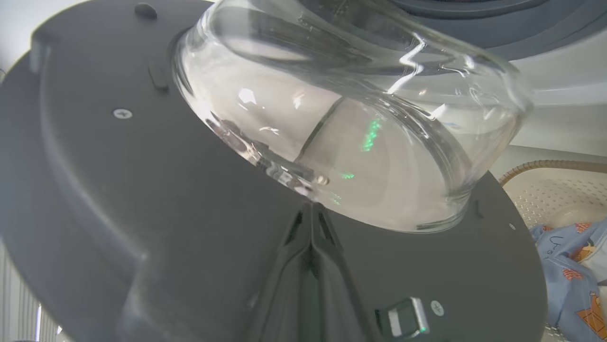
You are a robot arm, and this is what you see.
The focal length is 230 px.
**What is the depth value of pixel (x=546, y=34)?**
186 millimeters

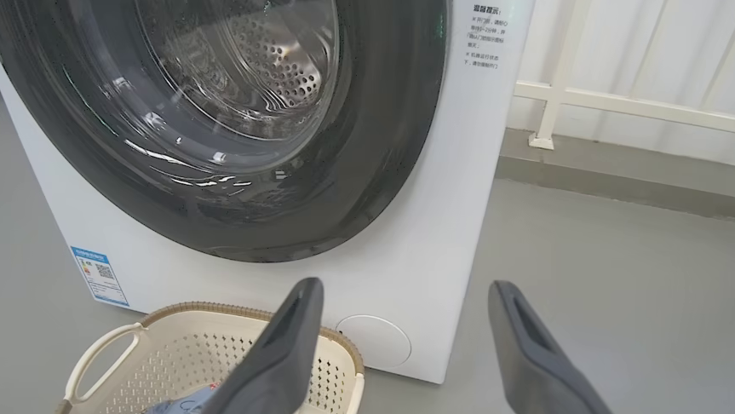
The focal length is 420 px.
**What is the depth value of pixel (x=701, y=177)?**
1046 millimeters

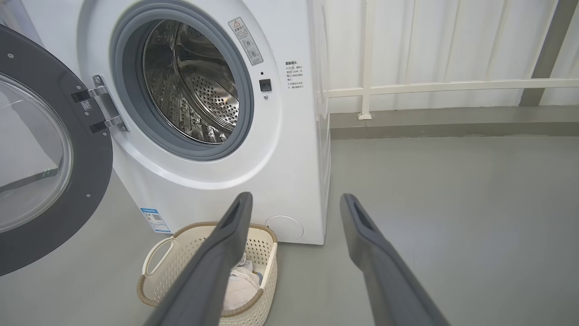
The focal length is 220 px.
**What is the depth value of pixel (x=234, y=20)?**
373 millimeters

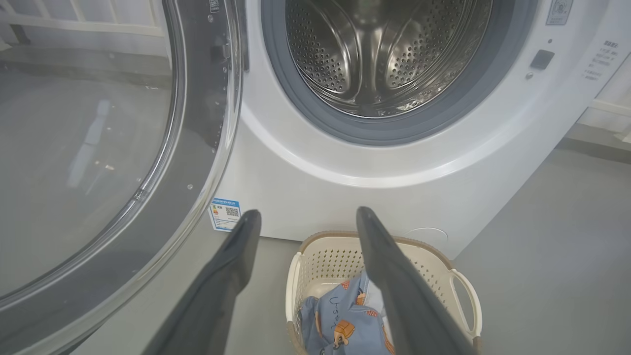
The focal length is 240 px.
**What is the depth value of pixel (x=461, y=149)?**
380 millimeters

